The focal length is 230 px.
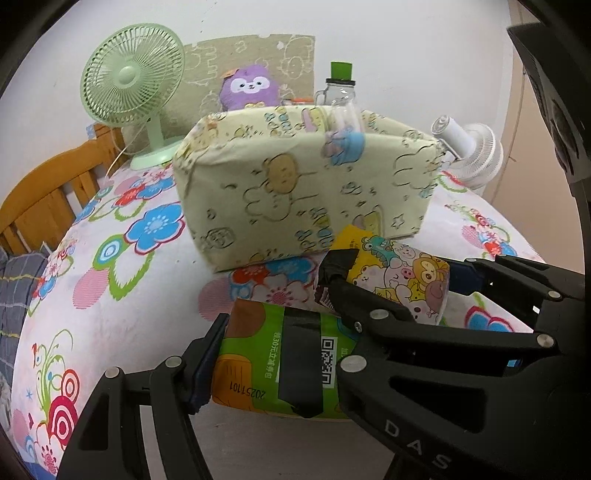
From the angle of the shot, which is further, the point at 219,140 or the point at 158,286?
the point at 219,140

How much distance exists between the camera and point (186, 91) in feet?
1.380

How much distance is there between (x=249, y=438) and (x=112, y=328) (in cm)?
13.5

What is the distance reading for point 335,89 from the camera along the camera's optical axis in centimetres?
41.9

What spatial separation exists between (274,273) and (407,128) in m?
0.178

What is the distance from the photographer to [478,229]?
0.721 feet

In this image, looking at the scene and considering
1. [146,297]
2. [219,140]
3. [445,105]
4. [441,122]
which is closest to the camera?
[146,297]

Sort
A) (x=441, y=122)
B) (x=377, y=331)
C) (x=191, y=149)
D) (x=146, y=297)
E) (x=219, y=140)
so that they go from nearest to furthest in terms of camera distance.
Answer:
(x=377, y=331) < (x=191, y=149) < (x=146, y=297) < (x=219, y=140) < (x=441, y=122)

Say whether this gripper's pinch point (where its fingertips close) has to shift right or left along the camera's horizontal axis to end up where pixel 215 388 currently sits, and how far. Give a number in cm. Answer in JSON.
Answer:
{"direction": "left", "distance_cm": 3.3}

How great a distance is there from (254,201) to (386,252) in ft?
0.265

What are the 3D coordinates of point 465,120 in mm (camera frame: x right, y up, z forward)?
(735, 607, 653)

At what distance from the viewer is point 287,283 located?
0.167m

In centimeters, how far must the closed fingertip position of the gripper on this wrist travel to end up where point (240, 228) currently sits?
6.5

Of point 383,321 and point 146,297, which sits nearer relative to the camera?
point 383,321

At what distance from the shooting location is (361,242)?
0.127 m

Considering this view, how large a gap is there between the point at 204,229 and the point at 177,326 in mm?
71

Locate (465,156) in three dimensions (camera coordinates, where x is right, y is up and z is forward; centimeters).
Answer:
(57.2, 34.7, 56.3)

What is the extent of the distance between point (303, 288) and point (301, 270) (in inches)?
0.67

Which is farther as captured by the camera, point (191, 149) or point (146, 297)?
point (146, 297)

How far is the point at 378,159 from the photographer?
0.132 meters

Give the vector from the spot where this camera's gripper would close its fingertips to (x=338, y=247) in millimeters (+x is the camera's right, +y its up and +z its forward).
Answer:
(24, 41, 1)

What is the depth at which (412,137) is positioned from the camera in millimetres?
164

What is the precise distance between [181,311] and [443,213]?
11.70 inches

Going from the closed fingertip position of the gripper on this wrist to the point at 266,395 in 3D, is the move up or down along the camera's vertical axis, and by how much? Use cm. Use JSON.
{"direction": "down", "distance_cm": 1.8}

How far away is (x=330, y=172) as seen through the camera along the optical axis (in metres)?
0.131

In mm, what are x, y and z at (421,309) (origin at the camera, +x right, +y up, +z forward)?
(60, -25, 97)

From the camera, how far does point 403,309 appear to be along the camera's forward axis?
0.077 meters
